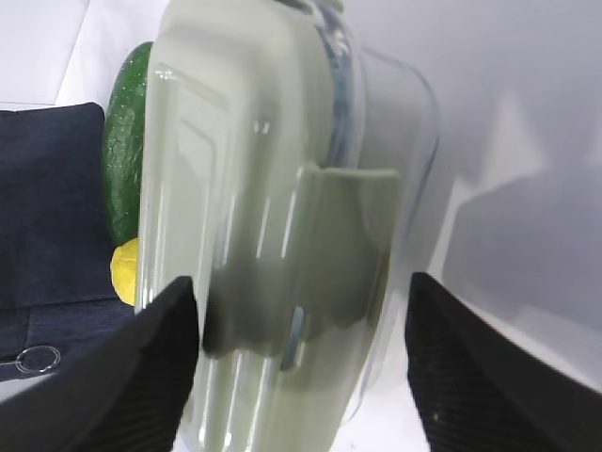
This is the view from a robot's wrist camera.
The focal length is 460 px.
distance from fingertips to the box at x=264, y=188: 40mm
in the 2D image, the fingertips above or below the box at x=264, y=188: below
